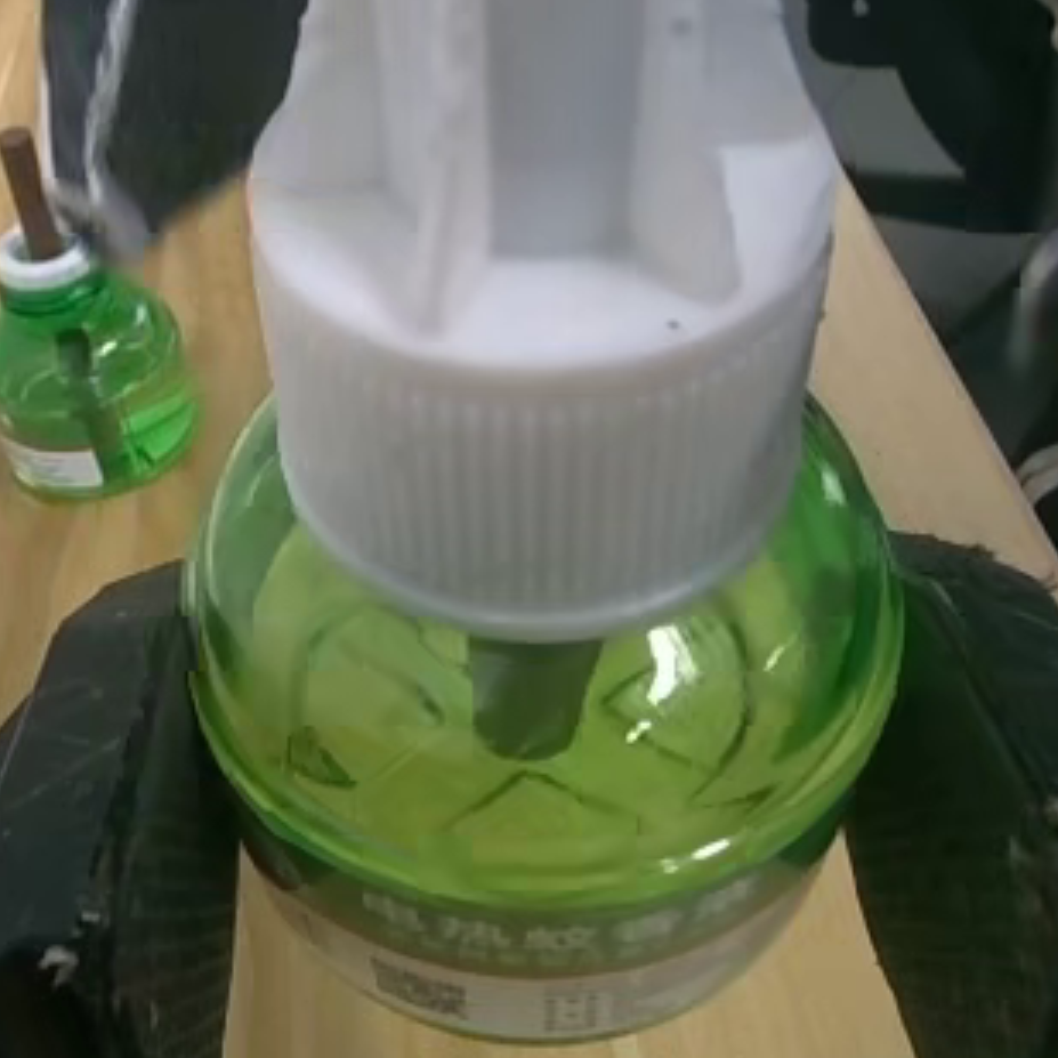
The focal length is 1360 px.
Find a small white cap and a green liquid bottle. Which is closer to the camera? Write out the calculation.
Small white cap: at (542, 179), depth ≈ 5.8 cm
Green liquid bottle: at (87, 388), depth ≈ 28.0 cm
Compare the depths: 5.8 < 28.0
Answer: small white cap
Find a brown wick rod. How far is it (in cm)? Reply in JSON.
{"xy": [18, 148], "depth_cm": 25.4}
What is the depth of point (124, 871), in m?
0.07
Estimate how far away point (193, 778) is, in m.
0.08
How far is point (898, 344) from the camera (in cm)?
30.2
